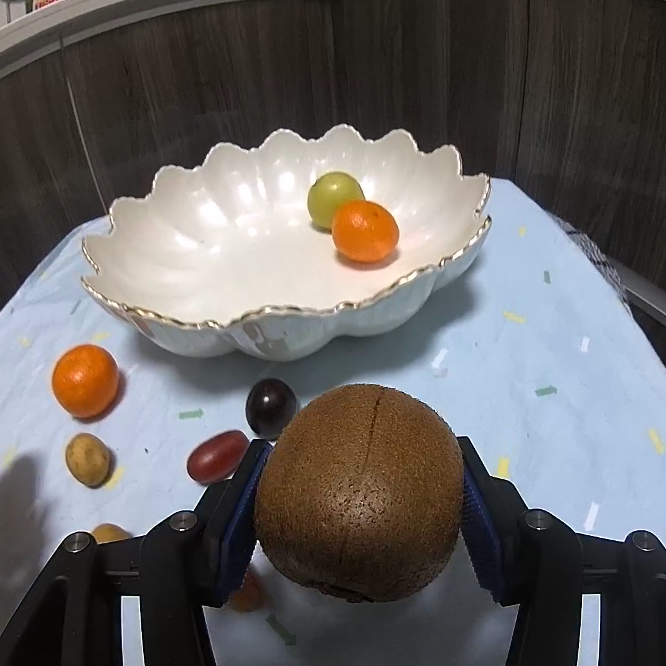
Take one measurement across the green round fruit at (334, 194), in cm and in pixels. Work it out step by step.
True size ~ 4.6 cm
Endpoints: (310, 216), (353, 177)
Size in the image = sqrt((353 - 310)**2 + (216 - 177)**2) = 58 px
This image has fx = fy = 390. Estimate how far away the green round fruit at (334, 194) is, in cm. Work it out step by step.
Distance = focal length * true size / size in the image = 390 * 4.6 / 58 = 30.9 cm
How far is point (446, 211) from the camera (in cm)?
26.5
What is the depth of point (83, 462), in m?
0.15
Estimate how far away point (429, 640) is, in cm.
11.2
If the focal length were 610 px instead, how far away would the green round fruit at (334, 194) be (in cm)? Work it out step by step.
Distance = focal length * true size / size in the image = 610 * 4.6 / 58 = 48.4 cm
